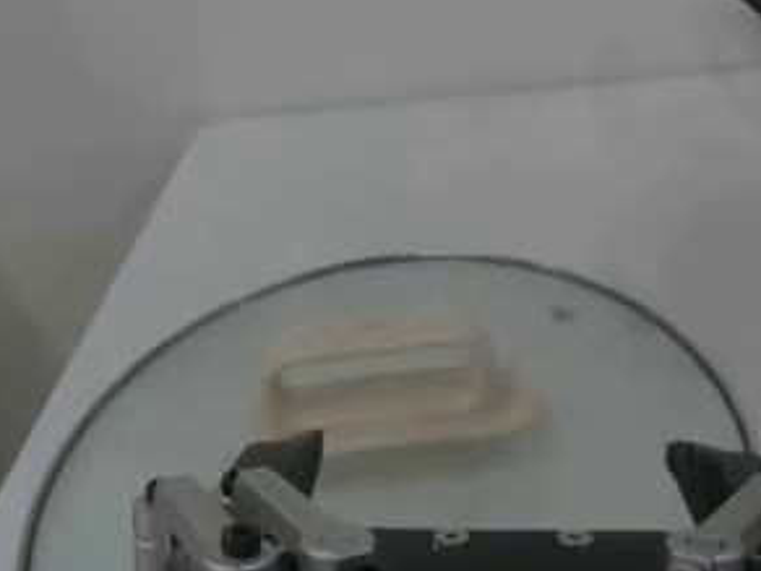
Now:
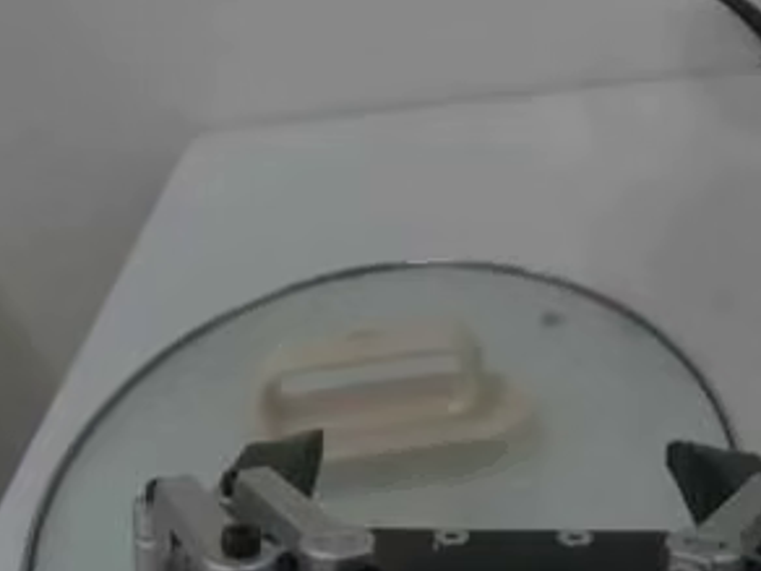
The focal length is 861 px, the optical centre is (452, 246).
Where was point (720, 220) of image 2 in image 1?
[735, 218]
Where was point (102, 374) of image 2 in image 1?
[105, 363]
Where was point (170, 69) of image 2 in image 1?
[179, 57]
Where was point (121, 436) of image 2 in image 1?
[122, 427]
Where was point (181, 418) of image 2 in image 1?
[183, 410]
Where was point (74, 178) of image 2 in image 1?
[81, 167]
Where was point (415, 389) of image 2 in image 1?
[423, 384]
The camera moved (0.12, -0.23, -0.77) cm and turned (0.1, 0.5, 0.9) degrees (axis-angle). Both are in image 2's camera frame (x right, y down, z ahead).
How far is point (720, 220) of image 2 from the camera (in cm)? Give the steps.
Match in image 1: (735, 218)
Lens distortion: small
With the camera's turn undone = (735, 218) rotated by (-0.1, -0.5, -0.9) degrees = (726, 215)
Parallax in x = 726 - 720 = 6 px, too small to triangulate
Estimated depth ~ 48.1 cm
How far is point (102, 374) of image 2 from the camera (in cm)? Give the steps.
Match in image 1: (105, 363)
Lens distortion: small
With the camera's turn undone = (105, 363) rotated by (-0.1, -0.5, -0.9) degrees = (98, 370)
Parallax in x = 98 - 102 = -4 px, too small to triangulate
Estimated depth ~ 42.3 cm
